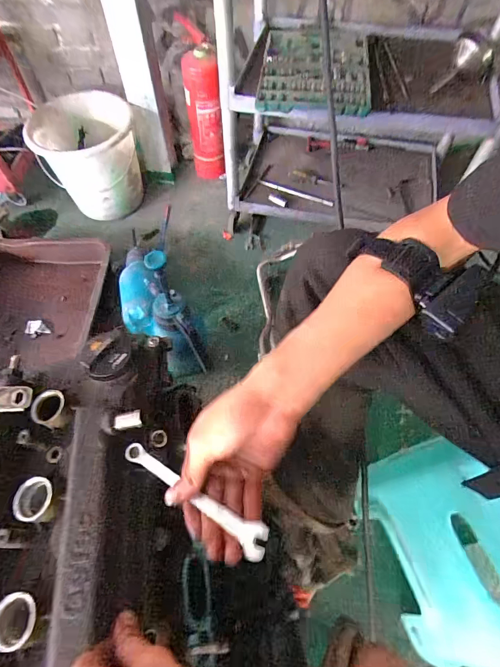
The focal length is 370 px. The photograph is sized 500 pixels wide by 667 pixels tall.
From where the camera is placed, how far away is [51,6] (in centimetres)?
105.6

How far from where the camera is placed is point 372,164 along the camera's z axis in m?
1.359

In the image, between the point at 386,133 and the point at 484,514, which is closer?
the point at 484,514

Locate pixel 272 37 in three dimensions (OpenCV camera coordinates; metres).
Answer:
(0.060, -0.788, 0.967)

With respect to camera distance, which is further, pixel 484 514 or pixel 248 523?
pixel 484 514

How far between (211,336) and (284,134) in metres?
0.844

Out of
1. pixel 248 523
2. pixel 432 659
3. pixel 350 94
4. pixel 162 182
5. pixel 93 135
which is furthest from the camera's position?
pixel 162 182

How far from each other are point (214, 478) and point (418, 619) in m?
0.644

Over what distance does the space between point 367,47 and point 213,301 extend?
844 millimetres

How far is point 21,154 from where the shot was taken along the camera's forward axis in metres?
1.247

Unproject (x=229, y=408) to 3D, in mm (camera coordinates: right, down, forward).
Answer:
(-17, 60, 290)

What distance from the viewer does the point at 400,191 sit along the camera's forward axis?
1.229 meters

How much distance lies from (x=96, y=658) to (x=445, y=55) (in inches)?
50.29

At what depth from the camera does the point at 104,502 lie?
31.8 cm

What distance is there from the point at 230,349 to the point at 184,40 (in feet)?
3.367

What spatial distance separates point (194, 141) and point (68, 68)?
0.496m

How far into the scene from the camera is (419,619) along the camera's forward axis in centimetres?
67.7

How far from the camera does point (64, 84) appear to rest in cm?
129.8

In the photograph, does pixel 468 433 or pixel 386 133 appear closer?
pixel 468 433

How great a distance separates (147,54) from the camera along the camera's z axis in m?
1.074

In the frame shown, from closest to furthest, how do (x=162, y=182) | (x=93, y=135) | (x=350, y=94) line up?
(x=350, y=94) < (x=93, y=135) < (x=162, y=182)

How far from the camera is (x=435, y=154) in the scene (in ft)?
4.283

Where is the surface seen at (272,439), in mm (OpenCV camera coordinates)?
(18, 86, 298)
